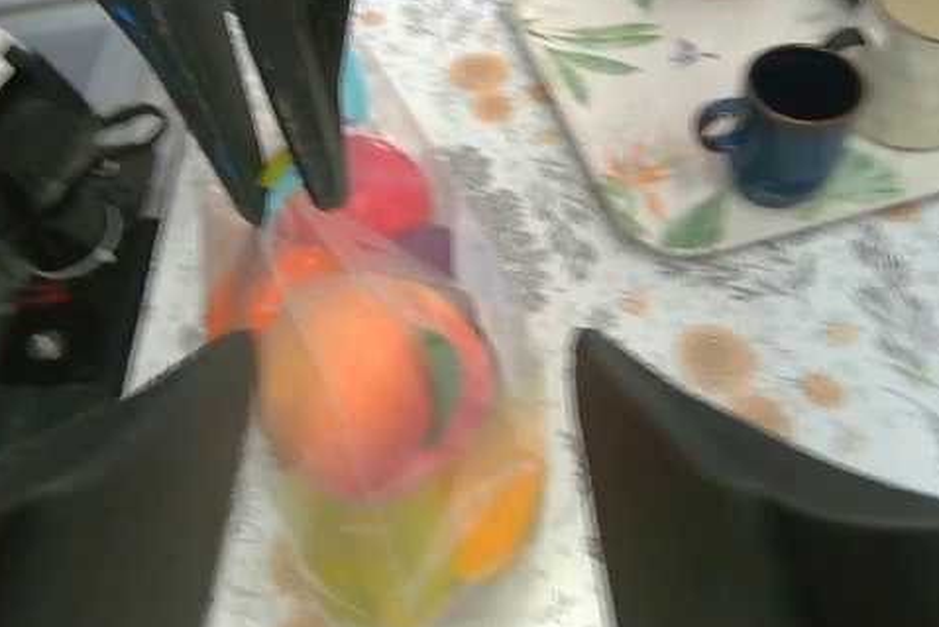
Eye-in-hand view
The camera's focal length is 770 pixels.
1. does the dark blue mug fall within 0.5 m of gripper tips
yes
